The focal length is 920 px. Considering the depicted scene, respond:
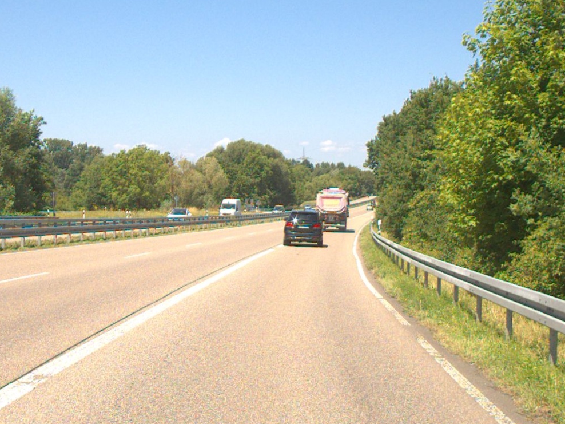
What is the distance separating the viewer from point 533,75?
62.7 feet

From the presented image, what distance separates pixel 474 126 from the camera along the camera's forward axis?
19460 millimetres

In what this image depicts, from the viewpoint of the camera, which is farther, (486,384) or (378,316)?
(378,316)

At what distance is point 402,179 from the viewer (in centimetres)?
5670

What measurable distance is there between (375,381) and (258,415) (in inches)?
73.5

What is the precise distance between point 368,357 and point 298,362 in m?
1.05

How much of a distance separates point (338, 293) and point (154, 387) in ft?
34.9

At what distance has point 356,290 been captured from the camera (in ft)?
62.3

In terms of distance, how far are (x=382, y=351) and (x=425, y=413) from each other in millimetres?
3408

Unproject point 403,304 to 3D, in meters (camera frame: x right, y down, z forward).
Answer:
(2.03, 1.48, 15.84)

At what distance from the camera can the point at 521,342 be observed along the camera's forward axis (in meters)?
10.7

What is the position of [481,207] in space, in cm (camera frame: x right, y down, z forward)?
(414, -10, 1977)

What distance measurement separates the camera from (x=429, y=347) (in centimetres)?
1094

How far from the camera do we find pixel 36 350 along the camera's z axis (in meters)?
9.37

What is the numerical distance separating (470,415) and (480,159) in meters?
12.3

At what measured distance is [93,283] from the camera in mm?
17891

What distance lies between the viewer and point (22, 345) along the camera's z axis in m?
9.56

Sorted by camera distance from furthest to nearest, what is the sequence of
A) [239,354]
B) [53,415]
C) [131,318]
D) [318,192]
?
[318,192] → [131,318] → [239,354] → [53,415]

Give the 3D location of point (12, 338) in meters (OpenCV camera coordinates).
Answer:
(-3.01, 1.35, 10.14)

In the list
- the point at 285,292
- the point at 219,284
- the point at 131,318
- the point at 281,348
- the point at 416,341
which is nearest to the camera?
the point at 281,348

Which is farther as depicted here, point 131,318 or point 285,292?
point 285,292

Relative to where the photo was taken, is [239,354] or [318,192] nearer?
[239,354]

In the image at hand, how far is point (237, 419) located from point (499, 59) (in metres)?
13.8
